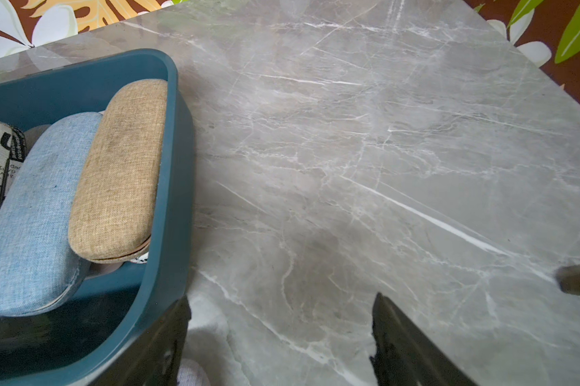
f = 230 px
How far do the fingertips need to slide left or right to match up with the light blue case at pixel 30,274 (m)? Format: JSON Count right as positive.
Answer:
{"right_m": -0.155}
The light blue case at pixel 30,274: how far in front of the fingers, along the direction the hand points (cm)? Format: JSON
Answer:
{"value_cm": 4.0}
